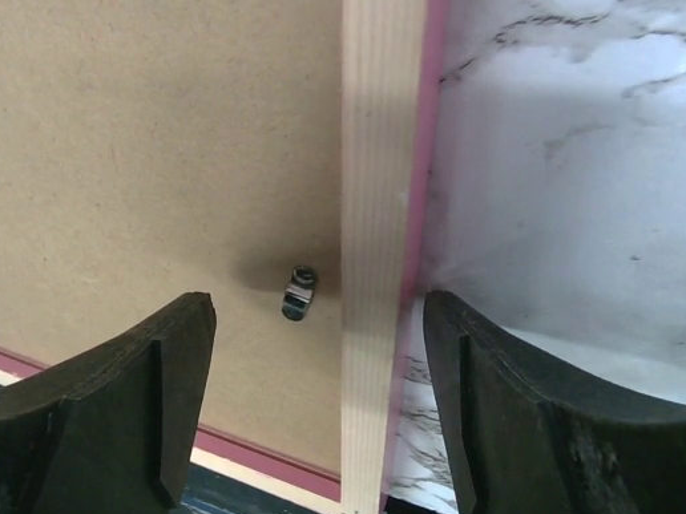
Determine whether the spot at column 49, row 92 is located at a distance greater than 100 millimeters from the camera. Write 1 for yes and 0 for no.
1

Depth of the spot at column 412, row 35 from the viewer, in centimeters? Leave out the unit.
9.4

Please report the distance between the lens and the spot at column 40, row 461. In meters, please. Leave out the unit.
0.065

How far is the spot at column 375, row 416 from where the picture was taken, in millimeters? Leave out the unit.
170

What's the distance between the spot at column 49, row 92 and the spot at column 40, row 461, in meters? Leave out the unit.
0.119

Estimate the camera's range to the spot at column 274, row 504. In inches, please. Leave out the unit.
11.0

